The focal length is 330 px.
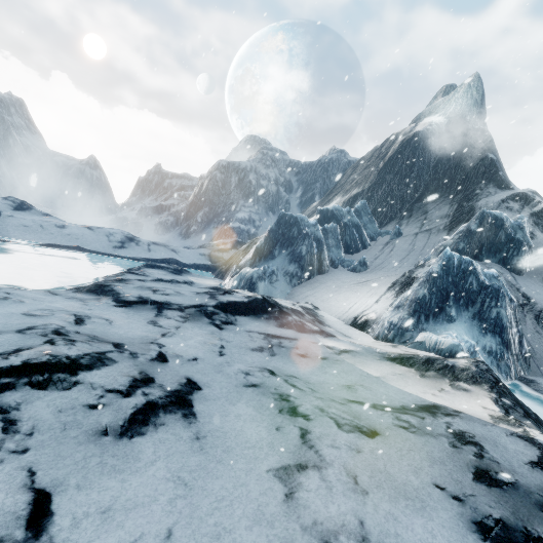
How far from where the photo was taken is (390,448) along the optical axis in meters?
6.43

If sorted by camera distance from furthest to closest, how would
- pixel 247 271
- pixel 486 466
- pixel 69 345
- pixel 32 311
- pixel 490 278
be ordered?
pixel 247 271
pixel 490 278
pixel 32 311
pixel 69 345
pixel 486 466

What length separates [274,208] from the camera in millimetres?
72842

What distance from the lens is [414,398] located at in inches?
375

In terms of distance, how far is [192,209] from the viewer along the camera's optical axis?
2881 inches

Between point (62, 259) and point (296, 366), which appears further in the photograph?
point (62, 259)

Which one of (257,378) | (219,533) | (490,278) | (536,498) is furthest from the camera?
(490,278)

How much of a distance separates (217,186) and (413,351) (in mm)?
64967

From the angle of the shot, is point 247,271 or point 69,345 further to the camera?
point 247,271

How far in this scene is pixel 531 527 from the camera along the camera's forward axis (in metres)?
4.89

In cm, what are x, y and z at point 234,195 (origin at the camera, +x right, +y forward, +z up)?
(-816, 7228, 1643)

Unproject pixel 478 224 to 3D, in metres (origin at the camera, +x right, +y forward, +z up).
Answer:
(15.87, 26.04, 3.56)

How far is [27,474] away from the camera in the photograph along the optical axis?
388cm

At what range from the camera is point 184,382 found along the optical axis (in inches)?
294

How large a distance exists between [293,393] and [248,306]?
301 inches

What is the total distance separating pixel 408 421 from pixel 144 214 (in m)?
80.3

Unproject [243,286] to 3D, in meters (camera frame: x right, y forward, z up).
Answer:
(-2.14, 24.96, -1.21)

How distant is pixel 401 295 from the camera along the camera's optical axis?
67.5 ft

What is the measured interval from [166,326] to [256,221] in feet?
185

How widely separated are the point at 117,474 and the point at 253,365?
5.58m

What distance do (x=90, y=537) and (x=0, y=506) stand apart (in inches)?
42.0

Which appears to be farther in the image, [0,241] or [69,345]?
[0,241]

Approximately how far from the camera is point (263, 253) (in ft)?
95.1
